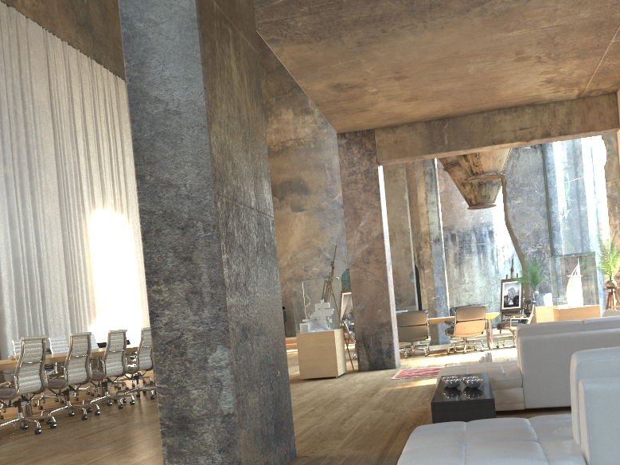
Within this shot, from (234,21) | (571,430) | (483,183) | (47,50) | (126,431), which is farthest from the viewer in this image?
(483,183)

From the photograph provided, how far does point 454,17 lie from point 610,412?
19.3 feet

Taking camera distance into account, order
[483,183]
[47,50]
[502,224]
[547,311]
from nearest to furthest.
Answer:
[547,311]
[47,50]
[483,183]
[502,224]

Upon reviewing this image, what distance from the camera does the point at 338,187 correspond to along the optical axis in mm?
25883

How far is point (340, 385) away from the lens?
9158 millimetres

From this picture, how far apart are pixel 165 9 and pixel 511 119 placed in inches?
319

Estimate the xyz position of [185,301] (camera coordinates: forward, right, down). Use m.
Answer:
(3.73, -0.66, 0.37)

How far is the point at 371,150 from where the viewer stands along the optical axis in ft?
37.6

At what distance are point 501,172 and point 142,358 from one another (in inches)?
361

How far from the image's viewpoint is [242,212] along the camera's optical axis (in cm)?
416

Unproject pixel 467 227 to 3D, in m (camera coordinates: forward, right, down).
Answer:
(24.18, 5.42, -0.16)

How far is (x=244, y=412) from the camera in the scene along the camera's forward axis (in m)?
3.73

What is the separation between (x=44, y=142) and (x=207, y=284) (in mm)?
15139

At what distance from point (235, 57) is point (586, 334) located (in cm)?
336

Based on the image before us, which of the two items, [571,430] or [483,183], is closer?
[571,430]

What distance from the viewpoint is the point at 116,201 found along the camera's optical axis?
20.5 meters

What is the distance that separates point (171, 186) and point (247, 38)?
4.65 ft

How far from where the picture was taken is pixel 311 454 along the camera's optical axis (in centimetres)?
466

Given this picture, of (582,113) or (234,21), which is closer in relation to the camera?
(234,21)

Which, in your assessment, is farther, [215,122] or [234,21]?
[234,21]

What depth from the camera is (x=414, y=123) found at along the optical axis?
37.2 ft

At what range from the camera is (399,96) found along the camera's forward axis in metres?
9.94

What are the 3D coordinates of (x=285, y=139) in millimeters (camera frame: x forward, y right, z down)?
(25934, -880, -3281)
